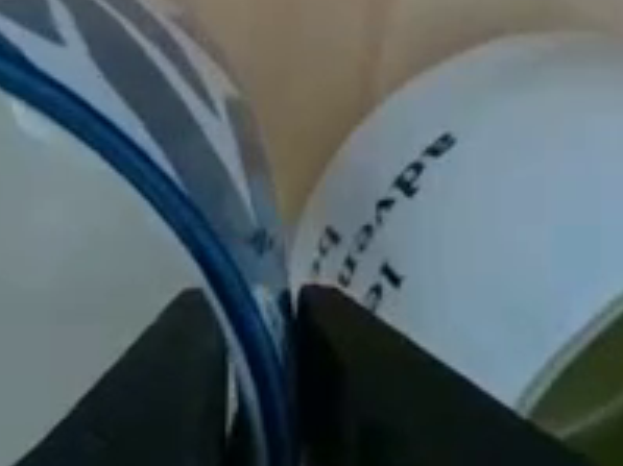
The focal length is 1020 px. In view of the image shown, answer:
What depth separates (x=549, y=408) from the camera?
0.813 ft

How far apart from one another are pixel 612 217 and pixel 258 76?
83mm

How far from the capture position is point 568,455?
7.4cm

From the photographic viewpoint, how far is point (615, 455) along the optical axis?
0.801ft

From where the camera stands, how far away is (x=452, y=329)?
0.155 m

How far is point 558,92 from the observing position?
182 mm

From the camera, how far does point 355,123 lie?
0.717ft

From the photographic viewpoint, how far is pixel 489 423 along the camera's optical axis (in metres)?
0.077

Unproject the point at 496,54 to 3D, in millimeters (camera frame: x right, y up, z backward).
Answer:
(35, 35, -205)

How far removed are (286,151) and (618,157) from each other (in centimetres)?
7.5

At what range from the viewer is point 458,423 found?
0.076 m

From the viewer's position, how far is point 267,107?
8.28 inches

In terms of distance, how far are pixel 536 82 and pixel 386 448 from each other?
0.122 m

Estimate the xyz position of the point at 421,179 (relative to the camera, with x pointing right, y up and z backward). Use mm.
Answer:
(18, 9, -179)

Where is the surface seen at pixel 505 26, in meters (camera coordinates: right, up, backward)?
(0.040, 0.044, -0.220)
